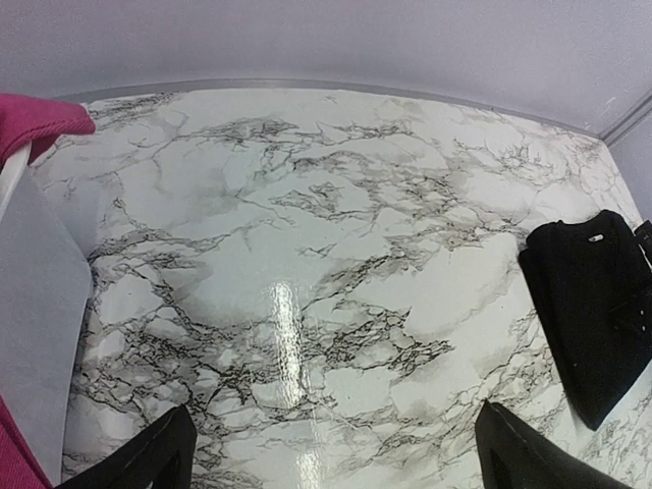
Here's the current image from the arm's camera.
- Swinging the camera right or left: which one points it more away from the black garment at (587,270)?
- Left
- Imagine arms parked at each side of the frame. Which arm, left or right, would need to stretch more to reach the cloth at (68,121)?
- Right
